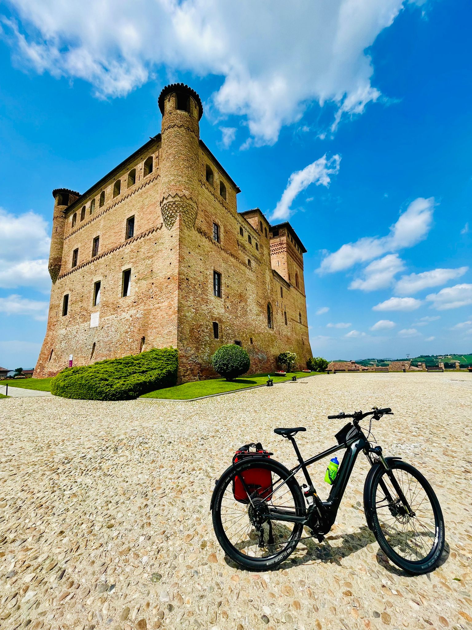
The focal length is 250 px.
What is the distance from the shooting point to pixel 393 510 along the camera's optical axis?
229 centimetres

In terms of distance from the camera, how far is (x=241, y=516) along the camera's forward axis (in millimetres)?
2686

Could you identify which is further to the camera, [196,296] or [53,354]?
[53,354]

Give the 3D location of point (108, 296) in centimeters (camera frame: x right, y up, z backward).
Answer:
(-959, 140, -1859)

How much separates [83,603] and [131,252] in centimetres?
1836

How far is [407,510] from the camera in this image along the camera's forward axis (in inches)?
88.7

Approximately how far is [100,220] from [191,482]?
23.6m

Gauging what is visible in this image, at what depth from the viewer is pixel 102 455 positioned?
4332 mm

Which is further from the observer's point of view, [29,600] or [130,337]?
[130,337]

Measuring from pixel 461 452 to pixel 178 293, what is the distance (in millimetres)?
12820

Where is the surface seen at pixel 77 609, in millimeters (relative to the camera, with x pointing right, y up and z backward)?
(-1087, -2015, -1696)

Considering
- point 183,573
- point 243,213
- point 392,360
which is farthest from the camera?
point 392,360

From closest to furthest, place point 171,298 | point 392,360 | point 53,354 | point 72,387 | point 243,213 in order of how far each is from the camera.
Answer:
1. point 72,387
2. point 171,298
3. point 53,354
4. point 243,213
5. point 392,360

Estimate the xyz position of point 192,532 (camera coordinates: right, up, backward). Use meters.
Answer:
(-0.44, -2.17, -2.48)

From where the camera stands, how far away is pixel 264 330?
24.5 m

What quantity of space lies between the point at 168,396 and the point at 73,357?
14.4 metres

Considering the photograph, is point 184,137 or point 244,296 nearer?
point 184,137

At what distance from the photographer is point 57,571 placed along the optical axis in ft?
6.61

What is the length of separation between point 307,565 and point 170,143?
1944 centimetres

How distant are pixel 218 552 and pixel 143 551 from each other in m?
0.68

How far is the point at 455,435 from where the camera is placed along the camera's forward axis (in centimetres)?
507

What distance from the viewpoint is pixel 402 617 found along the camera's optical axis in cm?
163

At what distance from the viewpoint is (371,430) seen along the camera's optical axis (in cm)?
596
